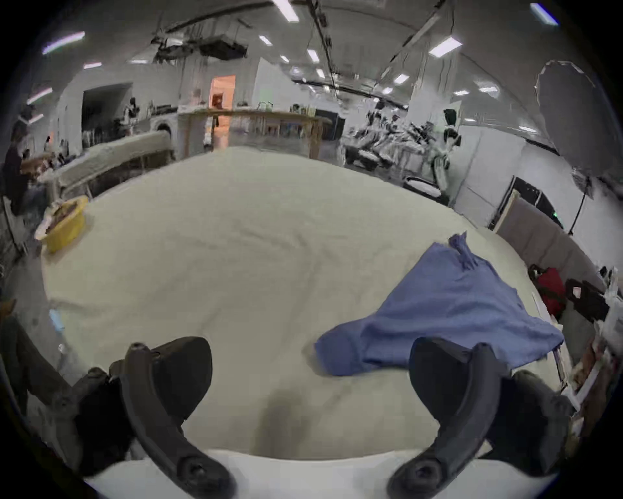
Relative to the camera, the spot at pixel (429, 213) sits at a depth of 68.1 cm.
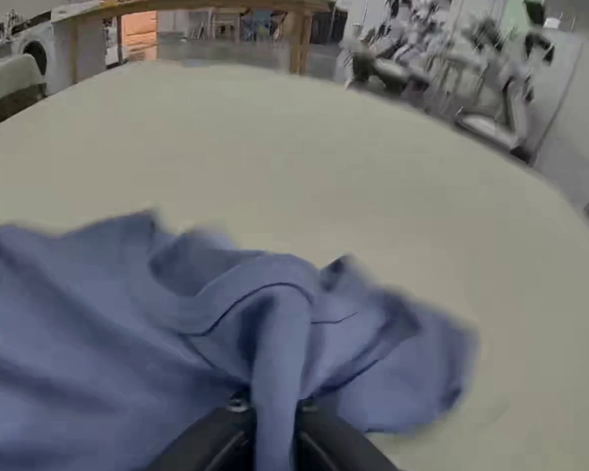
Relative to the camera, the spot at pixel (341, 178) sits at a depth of 32.5 cm.
